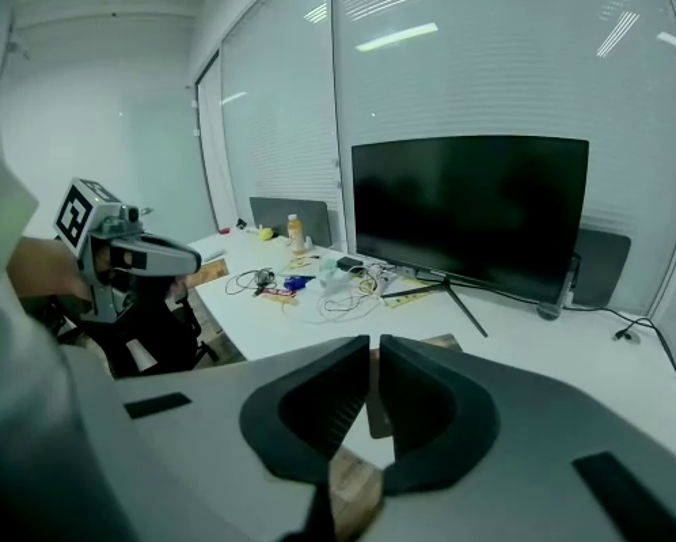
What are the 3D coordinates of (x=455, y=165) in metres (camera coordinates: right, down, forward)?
(0.256, -0.233, 0.367)

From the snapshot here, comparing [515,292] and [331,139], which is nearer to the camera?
[515,292]

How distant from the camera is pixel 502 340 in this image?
400mm

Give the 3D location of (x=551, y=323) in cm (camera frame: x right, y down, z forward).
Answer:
(56.8, 17.2, 37.8)

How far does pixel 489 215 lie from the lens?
0.360 metres

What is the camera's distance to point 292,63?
2.330 ft

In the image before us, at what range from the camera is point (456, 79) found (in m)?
0.366

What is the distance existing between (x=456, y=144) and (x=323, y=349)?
0.474 meters

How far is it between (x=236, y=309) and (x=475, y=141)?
2.742 ft

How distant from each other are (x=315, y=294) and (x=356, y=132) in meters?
0.617

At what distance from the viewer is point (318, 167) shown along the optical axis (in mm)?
868

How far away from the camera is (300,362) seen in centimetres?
8.7

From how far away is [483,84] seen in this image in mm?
327

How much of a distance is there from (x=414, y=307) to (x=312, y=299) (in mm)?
324

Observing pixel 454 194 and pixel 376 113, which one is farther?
pixel 376 113

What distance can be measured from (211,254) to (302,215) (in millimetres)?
586

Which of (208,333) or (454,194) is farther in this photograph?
(208,333)

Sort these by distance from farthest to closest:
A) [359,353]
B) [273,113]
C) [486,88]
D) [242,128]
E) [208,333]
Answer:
[208,333] → [242,128] → [273,113] → [486,88] → [359,353]

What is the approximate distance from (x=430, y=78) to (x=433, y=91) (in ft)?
0.151

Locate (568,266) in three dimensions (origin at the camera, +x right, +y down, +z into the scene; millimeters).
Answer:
(471, 11, 268)

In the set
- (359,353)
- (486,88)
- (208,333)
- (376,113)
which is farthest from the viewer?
(208,333)

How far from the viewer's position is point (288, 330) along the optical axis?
57.8 centimetres

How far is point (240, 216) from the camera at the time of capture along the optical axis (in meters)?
1.695
